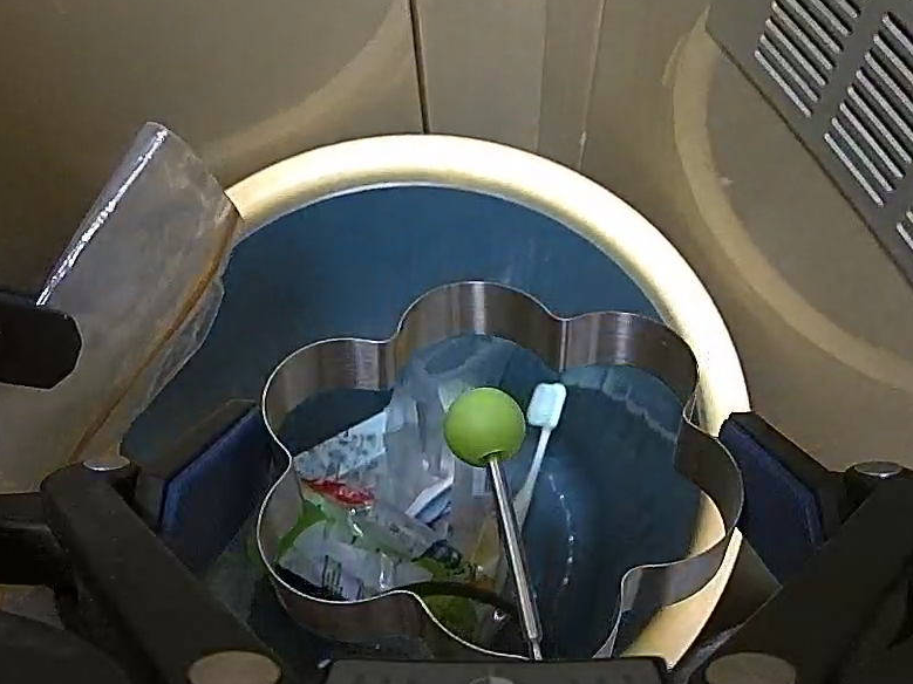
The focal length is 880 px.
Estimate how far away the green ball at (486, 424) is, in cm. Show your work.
Physical span: about 1.3 cm
Edges: (444, 435), (523, 415)
Span in the image = sqrt((523 - 444)^2 + (435 - 415)^2) = 81 px
Distance from the camera = focal length * physical span / span in the image = 880 * 1.3 / 81 = 14.1 cm
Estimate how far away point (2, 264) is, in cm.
36.2
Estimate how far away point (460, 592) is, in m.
0.451
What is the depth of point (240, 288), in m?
0.417
